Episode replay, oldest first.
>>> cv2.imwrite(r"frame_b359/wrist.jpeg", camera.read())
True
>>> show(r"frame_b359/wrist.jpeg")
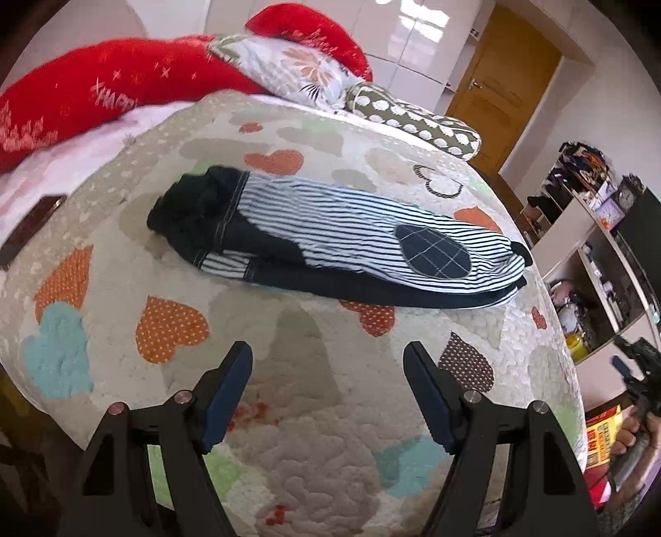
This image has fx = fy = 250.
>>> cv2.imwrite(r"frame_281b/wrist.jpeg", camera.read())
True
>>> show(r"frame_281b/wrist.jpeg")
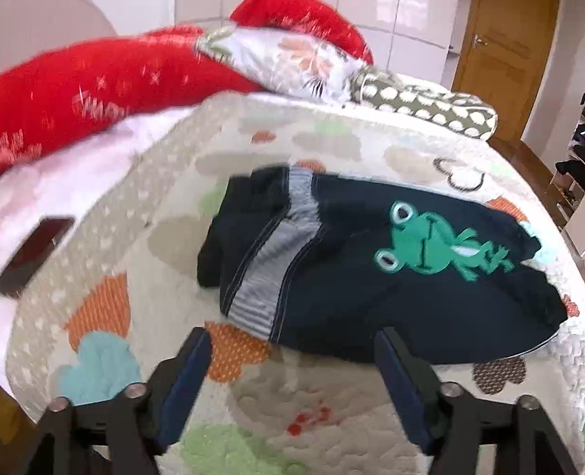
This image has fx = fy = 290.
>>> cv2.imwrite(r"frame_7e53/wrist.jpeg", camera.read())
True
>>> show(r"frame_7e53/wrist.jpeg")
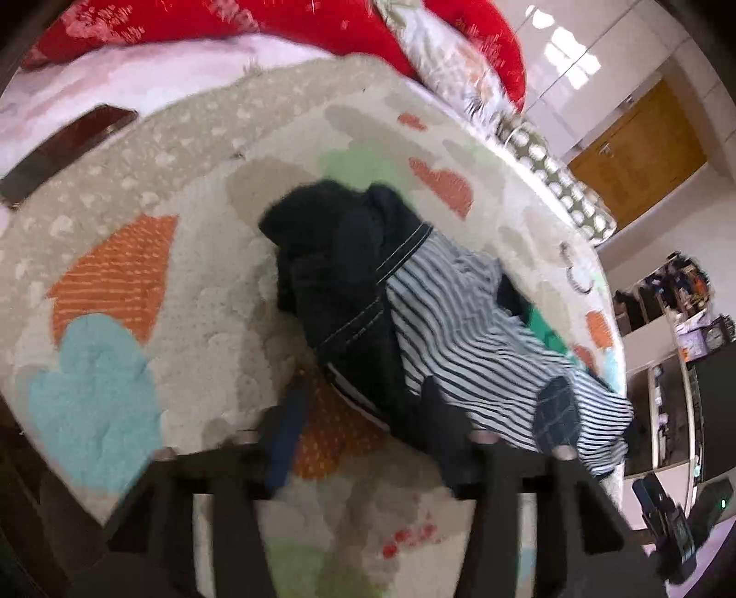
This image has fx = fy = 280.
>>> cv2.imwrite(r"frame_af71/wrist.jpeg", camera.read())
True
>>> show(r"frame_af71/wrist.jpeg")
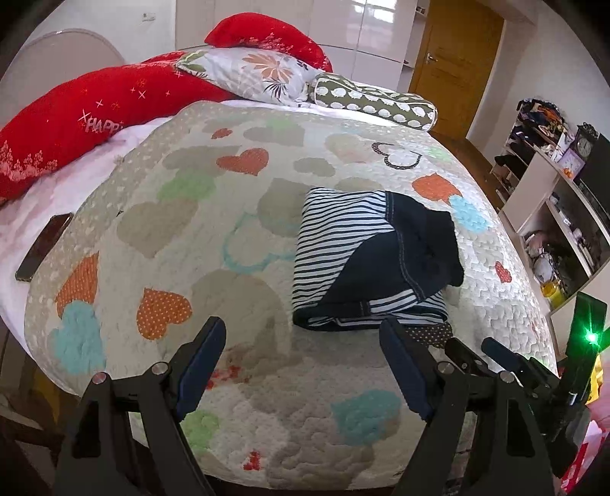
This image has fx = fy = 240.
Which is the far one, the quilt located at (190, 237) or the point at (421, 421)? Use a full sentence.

Of the quilt located at (190, 237) and the point at (421, 421), the one farther from the camera is the quilt located at (190, 237).

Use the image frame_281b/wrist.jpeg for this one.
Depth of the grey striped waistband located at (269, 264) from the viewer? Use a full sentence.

The estimated depth of the grey striped waistband located at (269, 264) from the camera is 26.0 centimeters.

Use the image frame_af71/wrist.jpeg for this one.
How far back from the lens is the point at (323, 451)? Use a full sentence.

The range from the camera to the point at (323, 451) is 13.7 centimeters.

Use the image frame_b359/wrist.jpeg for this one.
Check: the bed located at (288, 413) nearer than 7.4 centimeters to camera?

Nope.

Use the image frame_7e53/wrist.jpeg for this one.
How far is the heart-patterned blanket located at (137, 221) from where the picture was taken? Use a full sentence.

The depth of the heart-patterned blanket located at (137, 221) is 12.0 centimeters.

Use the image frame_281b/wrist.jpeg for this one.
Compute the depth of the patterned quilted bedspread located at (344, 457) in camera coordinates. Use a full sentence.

The patterned quilted bedspread located at (344, 457) sits 16.2 centimeters from the camera.

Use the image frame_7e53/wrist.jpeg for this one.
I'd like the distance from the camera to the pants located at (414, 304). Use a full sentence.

The distance from the camera to the pants located at (414, 304) is 14.3 centimeters.

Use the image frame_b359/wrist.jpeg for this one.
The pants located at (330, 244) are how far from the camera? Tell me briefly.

The pants located at (330, 244) sit 22.9 centimeters from the camera.

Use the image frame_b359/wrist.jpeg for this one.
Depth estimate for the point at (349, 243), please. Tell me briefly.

The scene depth at the point at (349, 243) is 23.9 centimeters.

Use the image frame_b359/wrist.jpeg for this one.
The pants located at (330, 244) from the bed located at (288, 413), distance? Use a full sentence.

The distance separating the pants located at (330, 244) and the bed located at (288, 413) is roughly 14.6 centimeters.

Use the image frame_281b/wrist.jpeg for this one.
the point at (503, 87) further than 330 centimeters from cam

Nope.

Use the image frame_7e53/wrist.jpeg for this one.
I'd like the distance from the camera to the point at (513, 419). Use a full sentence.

The photo places the point at (513, 419) at a depth of 17.0 centimeters.

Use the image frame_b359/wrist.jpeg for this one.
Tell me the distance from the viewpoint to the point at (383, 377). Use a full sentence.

The range from the camera to the point at (383, 377) is 18.4 centimeters.

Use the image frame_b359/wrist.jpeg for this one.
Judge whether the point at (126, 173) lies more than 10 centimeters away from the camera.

Yep.

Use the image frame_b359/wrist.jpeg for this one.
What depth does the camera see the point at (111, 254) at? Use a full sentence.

The photo places the point at (111, 254) at a depth of 17.9 centimeters.

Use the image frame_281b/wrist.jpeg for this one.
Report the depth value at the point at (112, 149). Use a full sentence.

Looking through the camera, the point at (112, 149) is about 48.8 centimeters away.

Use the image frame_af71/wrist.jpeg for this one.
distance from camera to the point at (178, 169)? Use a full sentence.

Seen from the camera, the point at (178, 169) lies at a depth of 33.9 centimeters.

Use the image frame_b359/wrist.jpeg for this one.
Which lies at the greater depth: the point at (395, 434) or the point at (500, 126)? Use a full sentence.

Of the two, the point at (395, 434) and the point at (500, 126), the farther is the point at (500, 126).

